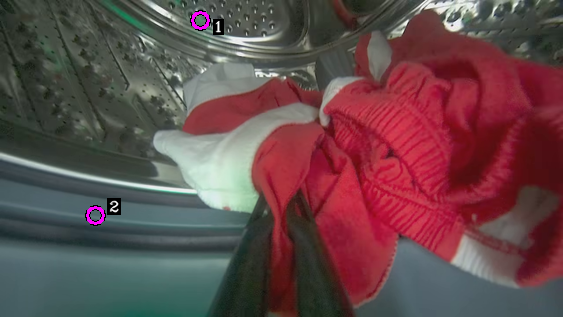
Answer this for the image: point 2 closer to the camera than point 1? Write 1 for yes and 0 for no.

1

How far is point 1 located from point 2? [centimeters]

31 centimeters

